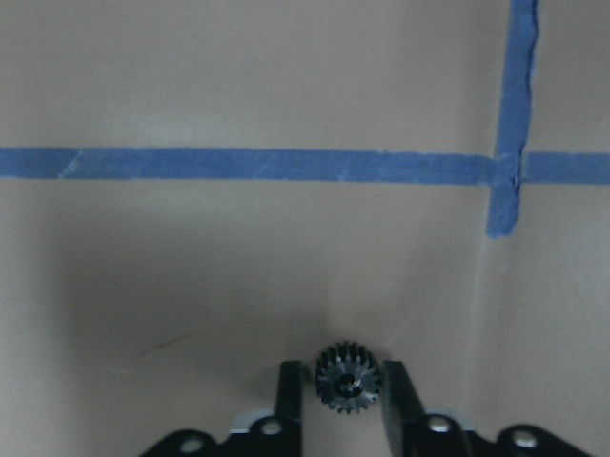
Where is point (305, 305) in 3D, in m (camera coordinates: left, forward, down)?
(0.001, 0.151, 0.026)

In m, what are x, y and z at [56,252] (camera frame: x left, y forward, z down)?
(0.084, 0.148, 0.008)

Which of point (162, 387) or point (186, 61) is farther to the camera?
point (162, 387)

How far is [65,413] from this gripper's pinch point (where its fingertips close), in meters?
0.102

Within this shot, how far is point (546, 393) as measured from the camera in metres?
0.157

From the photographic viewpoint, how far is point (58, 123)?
5.48 inches

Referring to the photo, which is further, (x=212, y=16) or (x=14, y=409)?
(x=14, y=409)

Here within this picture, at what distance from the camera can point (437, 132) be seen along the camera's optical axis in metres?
0.138

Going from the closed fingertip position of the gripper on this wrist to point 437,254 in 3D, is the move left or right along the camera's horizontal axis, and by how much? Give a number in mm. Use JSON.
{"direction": "right", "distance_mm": 30}

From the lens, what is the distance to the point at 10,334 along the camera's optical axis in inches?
6.10

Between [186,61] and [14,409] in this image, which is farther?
[14,409]

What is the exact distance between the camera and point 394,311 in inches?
5.93

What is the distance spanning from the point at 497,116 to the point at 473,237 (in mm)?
39

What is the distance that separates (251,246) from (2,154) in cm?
8.5

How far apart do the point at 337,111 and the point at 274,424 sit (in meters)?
0.091

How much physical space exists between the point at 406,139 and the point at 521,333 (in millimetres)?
78

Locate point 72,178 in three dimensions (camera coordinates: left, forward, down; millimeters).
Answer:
(76, 143, -17)

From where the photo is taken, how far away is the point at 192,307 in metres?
0.152

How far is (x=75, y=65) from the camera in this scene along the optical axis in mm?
135

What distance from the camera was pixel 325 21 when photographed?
13.1 centimetres

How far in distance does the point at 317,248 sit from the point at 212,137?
49 millimetres

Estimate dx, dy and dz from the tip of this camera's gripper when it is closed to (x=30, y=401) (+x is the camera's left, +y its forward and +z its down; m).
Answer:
(0.114, 0.000, 0.005)

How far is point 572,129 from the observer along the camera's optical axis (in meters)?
0.137
